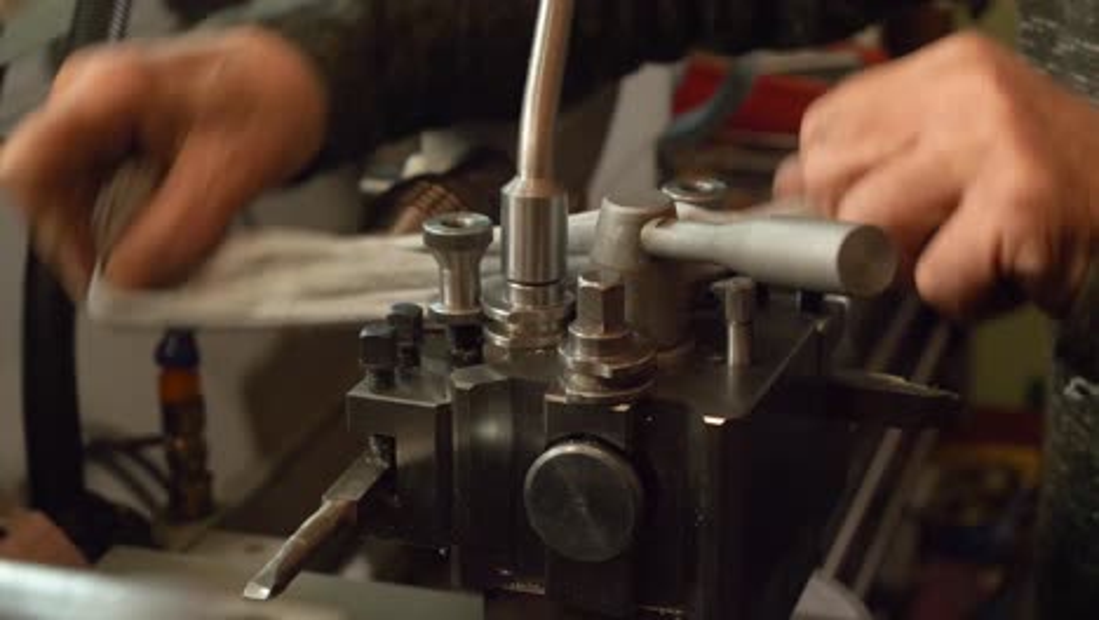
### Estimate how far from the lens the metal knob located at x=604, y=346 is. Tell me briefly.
The estimated depth of the metal knob located at x=604, y=346 from the camera is 31 in.

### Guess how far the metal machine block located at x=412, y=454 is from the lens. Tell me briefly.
The metal machine block located at x=412, y=454 sits 32 in from the camera.

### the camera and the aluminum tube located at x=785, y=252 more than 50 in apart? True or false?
false

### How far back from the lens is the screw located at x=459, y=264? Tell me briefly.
The depth of the screw located at x=459, y=264 is 33 in.

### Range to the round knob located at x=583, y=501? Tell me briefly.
In this image, the depth of the round knob located at x=583, y=501 is roughly 31 in.

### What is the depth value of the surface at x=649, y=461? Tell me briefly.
The z-distance from the camera to the surface at x=649, y=461 is 31 in.

